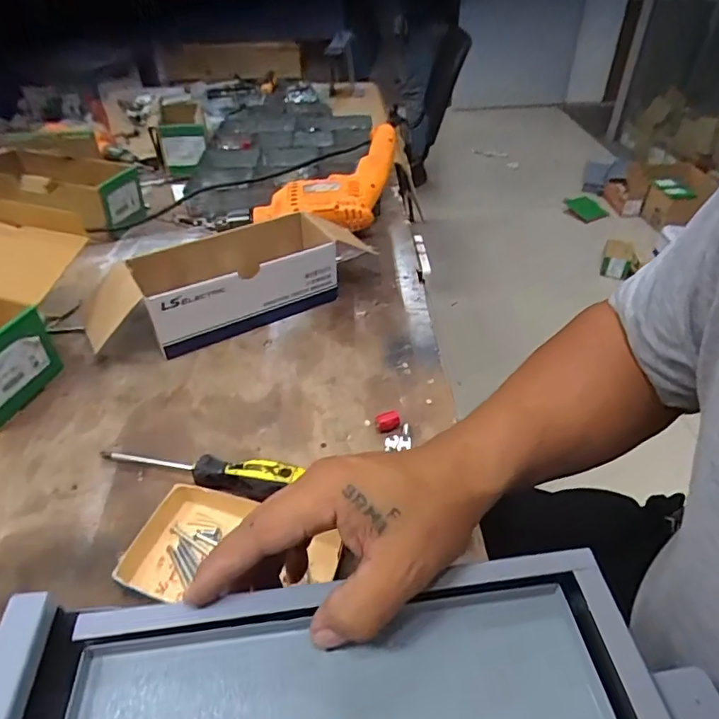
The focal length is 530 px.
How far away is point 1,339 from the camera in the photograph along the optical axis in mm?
481

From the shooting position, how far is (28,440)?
0.493 meters

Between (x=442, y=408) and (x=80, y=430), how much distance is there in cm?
34.7

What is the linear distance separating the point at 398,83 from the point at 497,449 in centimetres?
211.2

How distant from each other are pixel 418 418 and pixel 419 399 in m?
0.030

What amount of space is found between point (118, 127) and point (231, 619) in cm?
117.8

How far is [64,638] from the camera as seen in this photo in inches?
10.61

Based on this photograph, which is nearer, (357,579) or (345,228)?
(357,579)

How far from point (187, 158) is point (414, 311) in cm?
58.5

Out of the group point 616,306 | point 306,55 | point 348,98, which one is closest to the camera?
point 616,306

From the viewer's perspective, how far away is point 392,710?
9.85 inches

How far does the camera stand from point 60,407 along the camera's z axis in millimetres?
530

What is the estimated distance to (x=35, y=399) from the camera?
53.7 cm

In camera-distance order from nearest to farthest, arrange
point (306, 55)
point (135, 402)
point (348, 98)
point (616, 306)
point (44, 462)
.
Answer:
point (616, 306) < point (44, 462) < point (135, 402) < point (348, 98) < point (306, 55)

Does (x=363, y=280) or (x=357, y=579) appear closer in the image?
(x=357, y=579)

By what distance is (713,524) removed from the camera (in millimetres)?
271

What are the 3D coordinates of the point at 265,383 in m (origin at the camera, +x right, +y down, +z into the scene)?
(-0.097, 0.025, 0.548)

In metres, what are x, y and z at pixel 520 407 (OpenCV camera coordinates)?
(0.106, 0.032, 0.349)

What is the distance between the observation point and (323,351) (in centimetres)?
58.7

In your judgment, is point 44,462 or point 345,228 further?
point 345,228

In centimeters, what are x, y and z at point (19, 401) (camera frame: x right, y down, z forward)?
(-33.1, 4.1, 51.4)

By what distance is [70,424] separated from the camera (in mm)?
503

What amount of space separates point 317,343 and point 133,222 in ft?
1.349
